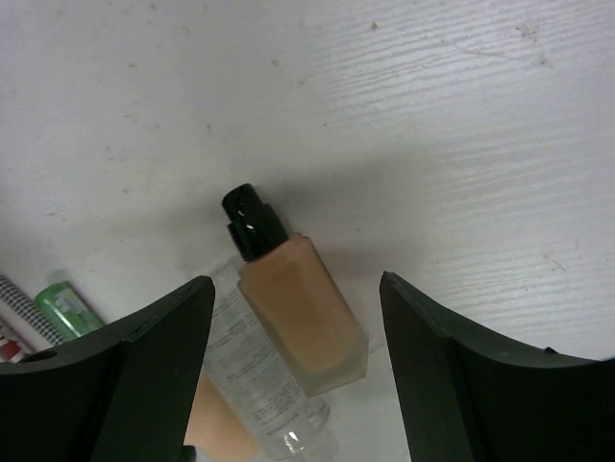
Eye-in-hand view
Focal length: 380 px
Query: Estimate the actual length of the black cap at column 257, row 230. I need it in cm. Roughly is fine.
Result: Around 3 cm, longest side.
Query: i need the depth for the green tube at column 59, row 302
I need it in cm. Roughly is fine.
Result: Somewhere near 21 cm.
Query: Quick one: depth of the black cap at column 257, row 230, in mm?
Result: Depth: 165 mm.
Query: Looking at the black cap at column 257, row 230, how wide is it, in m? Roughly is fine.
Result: About 0.02 m across.
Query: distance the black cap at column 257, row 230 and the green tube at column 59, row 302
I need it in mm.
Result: 132 mm
